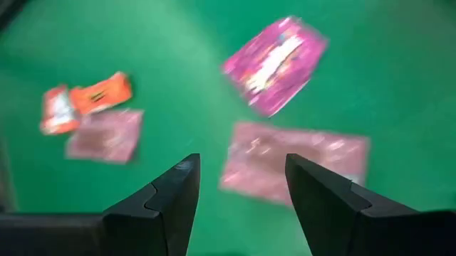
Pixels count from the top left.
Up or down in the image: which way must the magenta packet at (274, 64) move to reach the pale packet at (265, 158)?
down
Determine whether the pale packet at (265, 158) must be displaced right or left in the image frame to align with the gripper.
left
